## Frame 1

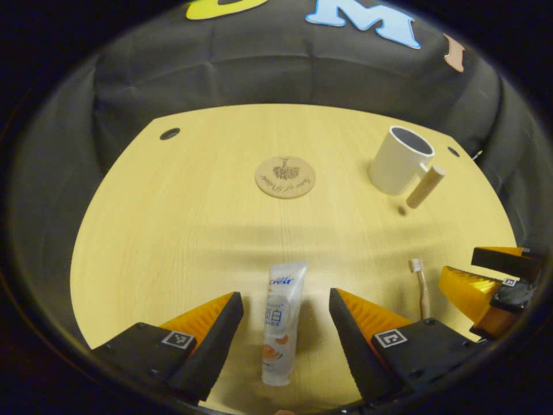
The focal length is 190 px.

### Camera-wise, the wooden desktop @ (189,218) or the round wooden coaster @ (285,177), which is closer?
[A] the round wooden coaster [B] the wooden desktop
[B] the wooden desktop

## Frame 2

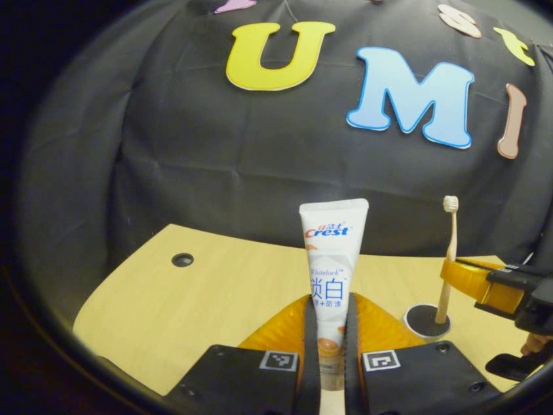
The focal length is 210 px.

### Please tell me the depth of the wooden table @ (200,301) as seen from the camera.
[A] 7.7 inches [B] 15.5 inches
[B] 15.5 inches

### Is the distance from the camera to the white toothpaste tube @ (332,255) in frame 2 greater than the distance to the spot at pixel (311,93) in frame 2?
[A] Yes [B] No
[B] No

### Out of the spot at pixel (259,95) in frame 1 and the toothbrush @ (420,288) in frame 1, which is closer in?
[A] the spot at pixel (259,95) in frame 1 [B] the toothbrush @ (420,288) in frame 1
[B] the toothbrush @ (420,288) in frame 1

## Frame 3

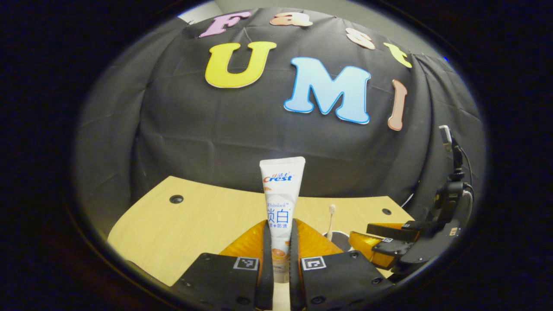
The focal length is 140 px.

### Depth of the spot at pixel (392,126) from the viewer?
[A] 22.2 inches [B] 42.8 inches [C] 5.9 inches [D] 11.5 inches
[A] 22.2 inches

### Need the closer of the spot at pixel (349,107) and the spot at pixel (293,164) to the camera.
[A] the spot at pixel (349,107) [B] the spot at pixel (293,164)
[B] the spot at pixel (293,164)

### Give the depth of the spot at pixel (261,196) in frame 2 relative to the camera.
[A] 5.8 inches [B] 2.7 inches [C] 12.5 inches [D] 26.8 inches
[D] 26.8 inches

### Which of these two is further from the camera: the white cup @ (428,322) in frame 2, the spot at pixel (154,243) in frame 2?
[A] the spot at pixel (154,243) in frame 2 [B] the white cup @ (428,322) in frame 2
[A] the spot at pixel (154,243) in frame 2

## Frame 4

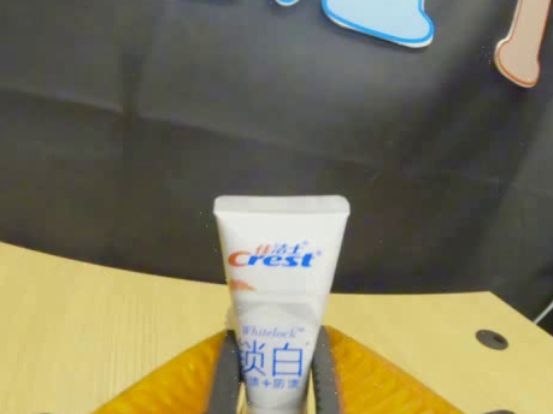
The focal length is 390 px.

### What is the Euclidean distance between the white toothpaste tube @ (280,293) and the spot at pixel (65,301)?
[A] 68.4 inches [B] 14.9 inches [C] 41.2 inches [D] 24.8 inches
[B] 14.9 inches

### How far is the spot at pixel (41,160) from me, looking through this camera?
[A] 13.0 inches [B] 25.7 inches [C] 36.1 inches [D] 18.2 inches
[D] 18.2 inches

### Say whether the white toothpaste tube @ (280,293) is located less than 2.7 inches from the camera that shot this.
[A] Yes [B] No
[B] No

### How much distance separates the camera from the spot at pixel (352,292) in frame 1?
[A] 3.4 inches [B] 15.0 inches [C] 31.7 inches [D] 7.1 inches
[D] 7.1 inches

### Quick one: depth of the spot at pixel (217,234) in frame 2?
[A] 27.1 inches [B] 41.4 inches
[A] 27.1 inches

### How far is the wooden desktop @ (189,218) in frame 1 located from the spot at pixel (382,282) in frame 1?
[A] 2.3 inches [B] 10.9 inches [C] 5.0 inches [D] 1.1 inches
[B] 10.9 inches

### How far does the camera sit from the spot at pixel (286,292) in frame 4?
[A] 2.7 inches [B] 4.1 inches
[B] 4.1 inches

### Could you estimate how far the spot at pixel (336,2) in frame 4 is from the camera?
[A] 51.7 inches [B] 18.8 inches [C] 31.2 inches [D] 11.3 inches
[B] 18.8 inches

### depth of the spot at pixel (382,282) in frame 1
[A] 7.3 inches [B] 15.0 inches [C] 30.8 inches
[A] 7.3 inches

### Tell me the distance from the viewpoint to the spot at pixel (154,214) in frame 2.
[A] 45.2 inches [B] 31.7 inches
[B] 31.7 inches

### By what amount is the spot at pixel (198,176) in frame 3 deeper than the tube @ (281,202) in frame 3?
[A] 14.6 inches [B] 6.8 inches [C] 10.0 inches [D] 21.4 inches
[D] 21.4 inches

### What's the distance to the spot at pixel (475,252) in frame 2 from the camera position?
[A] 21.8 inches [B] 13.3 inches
[A] 21.8 inches

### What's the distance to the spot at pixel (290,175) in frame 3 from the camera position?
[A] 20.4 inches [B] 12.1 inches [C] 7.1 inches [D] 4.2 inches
[D] 4.2 inches

